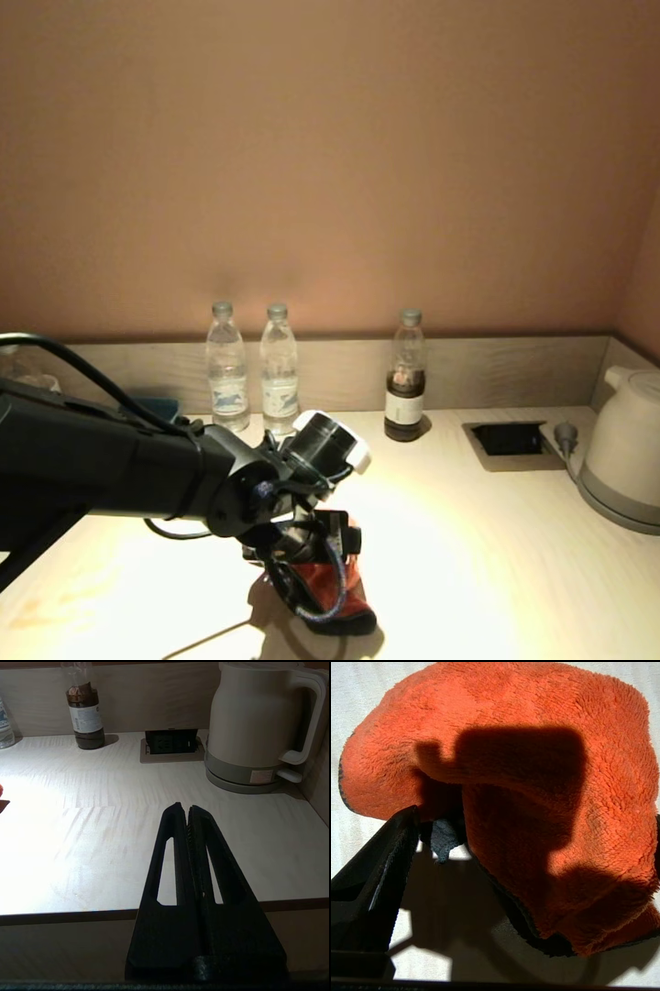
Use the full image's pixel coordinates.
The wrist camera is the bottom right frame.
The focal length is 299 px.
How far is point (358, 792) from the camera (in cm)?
12.3
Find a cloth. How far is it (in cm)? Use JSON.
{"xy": [533, 730], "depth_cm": 10.1}
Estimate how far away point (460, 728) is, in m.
0.102
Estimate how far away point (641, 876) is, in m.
0.108
